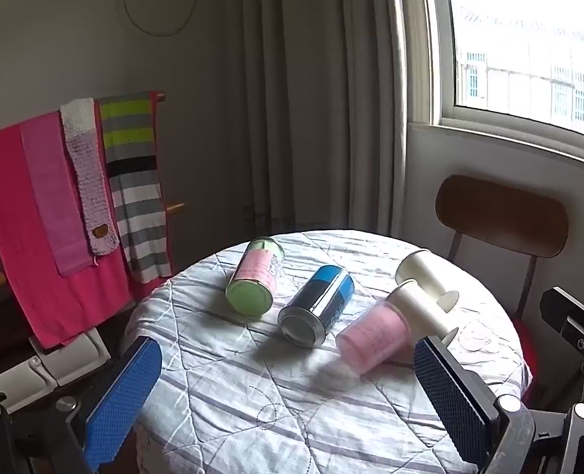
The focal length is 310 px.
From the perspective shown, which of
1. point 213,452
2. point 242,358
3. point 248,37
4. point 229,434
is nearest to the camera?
point 213,452

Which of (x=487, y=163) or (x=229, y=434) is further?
(x=487, y=163)

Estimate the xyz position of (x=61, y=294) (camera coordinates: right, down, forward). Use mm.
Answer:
(-812, 194, 836)

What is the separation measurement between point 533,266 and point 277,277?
81.5cm

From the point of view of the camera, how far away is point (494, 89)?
2.726 ft

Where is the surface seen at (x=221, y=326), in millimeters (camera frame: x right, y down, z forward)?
(-96, 121, 395)

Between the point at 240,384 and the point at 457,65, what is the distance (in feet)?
3.93

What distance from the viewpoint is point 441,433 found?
0.22 m

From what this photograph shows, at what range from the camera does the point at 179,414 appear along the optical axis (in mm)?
262

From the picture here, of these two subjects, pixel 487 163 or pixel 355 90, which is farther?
pixel 355 90

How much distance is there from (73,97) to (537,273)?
182.6cm

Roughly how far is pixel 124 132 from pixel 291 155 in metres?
0.68

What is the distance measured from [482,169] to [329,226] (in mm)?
632

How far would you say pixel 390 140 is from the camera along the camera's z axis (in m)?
0.91

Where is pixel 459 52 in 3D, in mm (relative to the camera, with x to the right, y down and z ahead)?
(627, -696, 858)

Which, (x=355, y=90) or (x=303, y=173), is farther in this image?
(x=303, y=173)

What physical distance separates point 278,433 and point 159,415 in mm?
127

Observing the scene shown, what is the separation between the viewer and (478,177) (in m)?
0.84

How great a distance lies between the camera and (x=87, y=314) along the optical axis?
0.92 m

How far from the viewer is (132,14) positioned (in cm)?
97.5

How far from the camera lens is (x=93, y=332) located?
972 mm

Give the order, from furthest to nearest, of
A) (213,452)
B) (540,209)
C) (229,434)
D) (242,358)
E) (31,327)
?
(31,327) → (540,209) → (242,358) → (229,434) → (213,452)

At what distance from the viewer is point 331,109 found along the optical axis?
1016 mm
